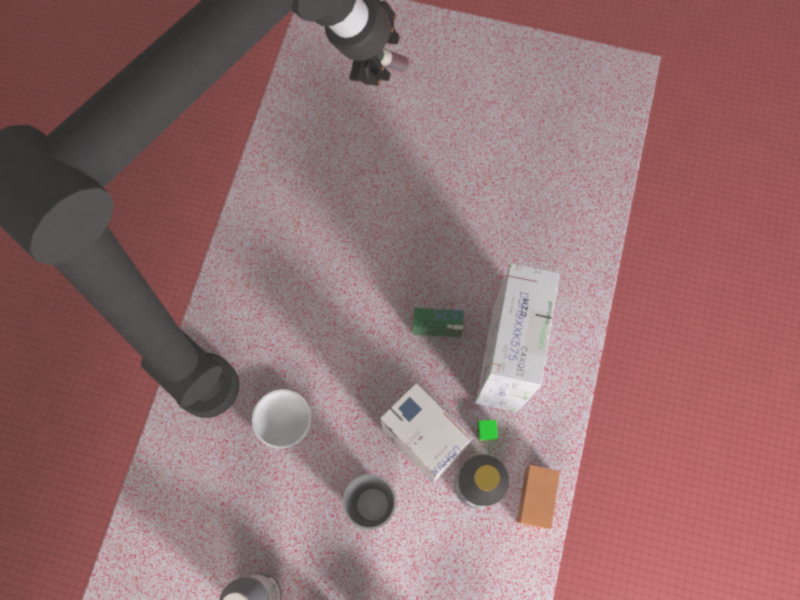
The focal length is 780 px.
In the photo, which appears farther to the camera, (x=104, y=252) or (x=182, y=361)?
(x=182, y=361)

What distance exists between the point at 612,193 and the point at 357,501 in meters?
0.61

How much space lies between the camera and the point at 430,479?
3.520 ft

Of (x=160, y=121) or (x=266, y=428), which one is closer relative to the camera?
(x=160, y=121)

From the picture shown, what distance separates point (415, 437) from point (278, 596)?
29.2 centimetres

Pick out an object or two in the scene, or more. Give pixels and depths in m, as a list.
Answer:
- box (518, 338): 0.938 m
- block (487, 430): 1.092 m

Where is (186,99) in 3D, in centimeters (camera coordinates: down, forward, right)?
(-15.5, 60.2, -16.5)

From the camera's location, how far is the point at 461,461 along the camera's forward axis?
1.10 metres

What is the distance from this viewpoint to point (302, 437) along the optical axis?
1.09 meters

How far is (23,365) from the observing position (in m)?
2.03

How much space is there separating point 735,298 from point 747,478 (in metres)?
0.47

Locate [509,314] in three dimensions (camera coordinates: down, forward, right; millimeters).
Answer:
(18, 947, 133)

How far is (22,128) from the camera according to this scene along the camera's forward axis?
0.55 m

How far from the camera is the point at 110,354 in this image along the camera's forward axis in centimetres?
203.8

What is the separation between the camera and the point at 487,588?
1056 millimetres

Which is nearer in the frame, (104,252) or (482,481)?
(104,252)

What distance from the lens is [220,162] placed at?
7.200 feet

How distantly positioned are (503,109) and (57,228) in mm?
871
